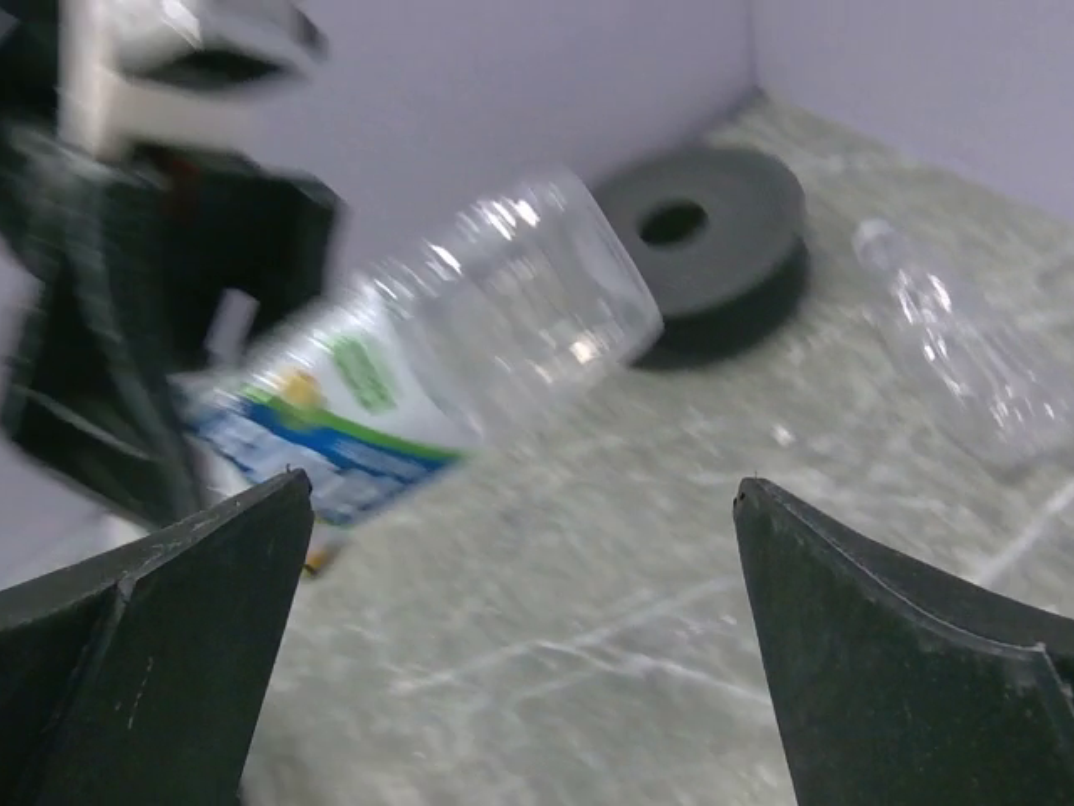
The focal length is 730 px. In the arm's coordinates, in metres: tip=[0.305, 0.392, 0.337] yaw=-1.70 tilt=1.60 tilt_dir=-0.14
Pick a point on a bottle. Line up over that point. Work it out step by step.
Bottle: pixel (479, 328)
Where the gripper would land: below the image
Offset right in the image ≈ -0.024 m
Offset up in the image ≈ 0.079 m
Image right, in the arm's axes = (cos(yaw), sin(yaw)) = (cos(-1.70), sin(-1.70)) = (-0.129, -0.992)
Image up, in the arm's axes = (-sin(yaw), cos(yaw)) = (0.992, -0.129)
Move = offset right * image right + offset up * image up = -0.024 * (-0.129, -0.992) + 0.079 * (0.992, -0.129) = (0.081, 0.014) m
New position = tip + move = (0.305, 0.392) + (0.081, 0.014) = (0.386, 0.406) m
Length of the move = sqrt(0.081^2 + 0.014^2) = 0.082 m
Lined up to begin with (within 0.02 m)? 0.082 >= 0.02, so no
